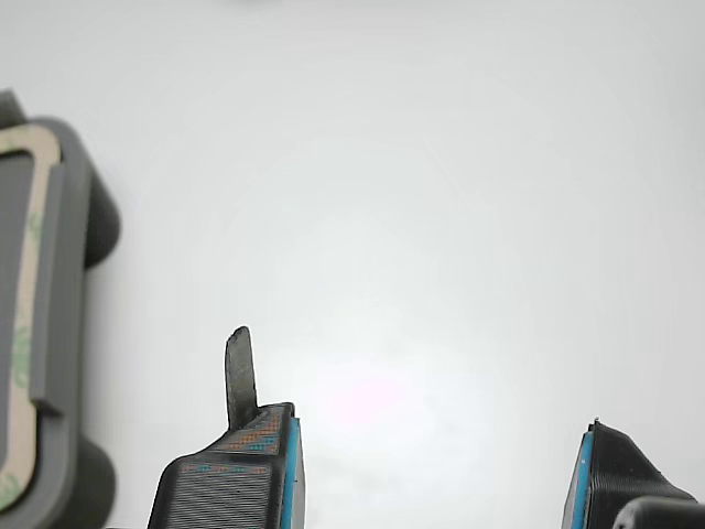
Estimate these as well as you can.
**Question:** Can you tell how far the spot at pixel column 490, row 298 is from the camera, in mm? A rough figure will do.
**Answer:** 307

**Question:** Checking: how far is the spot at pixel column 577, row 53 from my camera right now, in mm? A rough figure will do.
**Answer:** 364

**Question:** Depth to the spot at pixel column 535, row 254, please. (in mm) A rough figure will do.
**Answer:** 315

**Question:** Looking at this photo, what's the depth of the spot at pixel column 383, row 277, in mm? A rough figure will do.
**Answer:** 312

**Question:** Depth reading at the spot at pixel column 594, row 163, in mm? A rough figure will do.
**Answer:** 334

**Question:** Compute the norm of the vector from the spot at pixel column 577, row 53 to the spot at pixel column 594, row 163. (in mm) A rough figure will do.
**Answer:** 71

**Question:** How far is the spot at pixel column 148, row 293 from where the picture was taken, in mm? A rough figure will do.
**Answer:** 312

